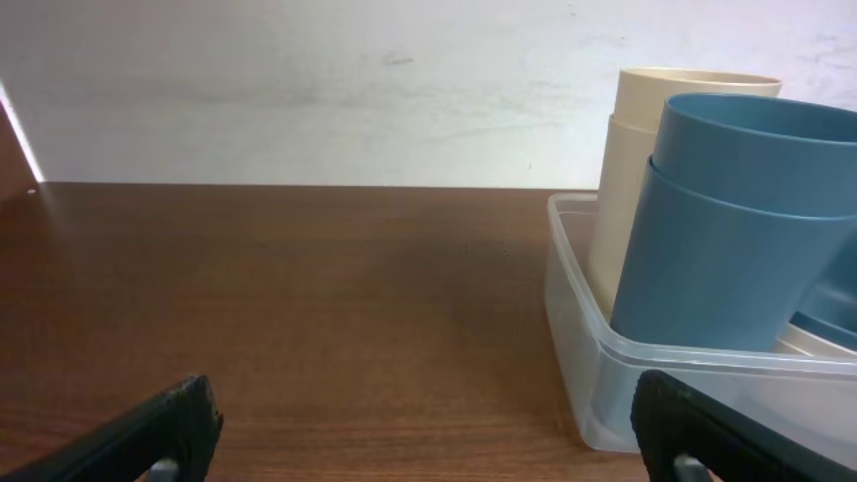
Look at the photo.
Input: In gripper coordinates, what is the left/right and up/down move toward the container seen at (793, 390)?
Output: 18.3 cm right; 8.9 cm down
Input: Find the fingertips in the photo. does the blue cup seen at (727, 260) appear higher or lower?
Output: Higher
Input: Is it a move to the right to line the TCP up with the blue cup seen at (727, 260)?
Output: Yes
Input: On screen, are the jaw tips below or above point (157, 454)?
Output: Above
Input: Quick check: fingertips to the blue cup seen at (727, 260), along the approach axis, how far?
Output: Approximately 9.6 cm
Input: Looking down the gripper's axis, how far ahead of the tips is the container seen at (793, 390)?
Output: Approximately 9.1 cm
